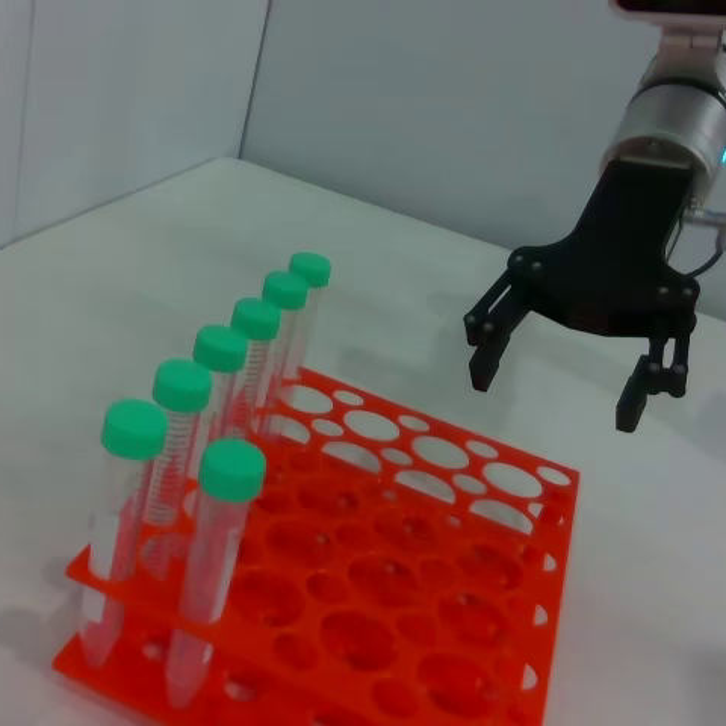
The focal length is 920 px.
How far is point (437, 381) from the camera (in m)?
0.630
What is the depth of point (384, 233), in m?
0.866
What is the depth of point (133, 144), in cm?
77.2
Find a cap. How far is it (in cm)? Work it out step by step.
Location: (135, 424)
Edge pixels: (103, 423), (165, 435)
Apparent size = sqrt((165 - 103)^2 + (435 - 423)^2) = 63 px
Physical size: about 2.0 cm
Depth = focal length * physical size / apparent size = 920 * 2.0 / 63 = 29.2 cm
